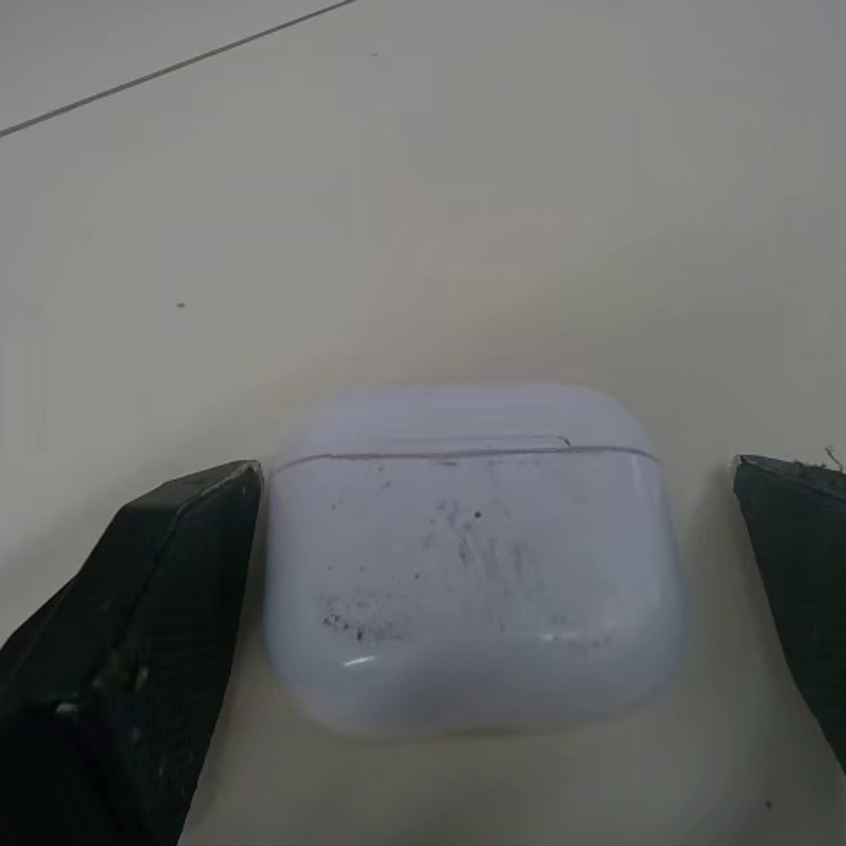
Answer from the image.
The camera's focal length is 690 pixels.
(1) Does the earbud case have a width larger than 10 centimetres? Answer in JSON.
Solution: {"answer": false}
